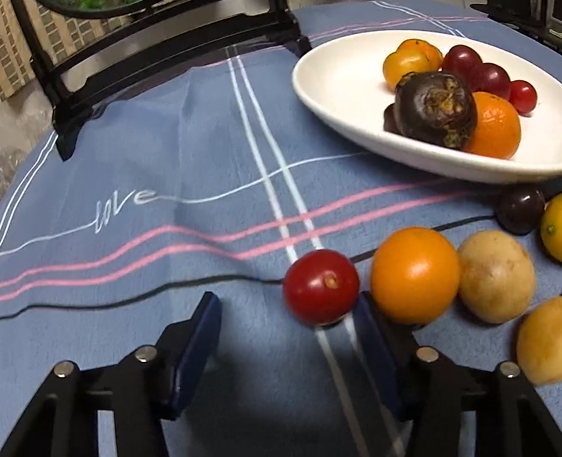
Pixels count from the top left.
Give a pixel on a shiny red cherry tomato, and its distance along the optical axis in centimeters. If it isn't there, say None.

x=321, y=286, 10.3 cm

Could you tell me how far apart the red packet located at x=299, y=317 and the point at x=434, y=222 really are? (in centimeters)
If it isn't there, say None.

None

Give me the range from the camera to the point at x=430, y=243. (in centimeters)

That's 9.5 cm.

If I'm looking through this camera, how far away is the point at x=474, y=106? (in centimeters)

11.6 cm.

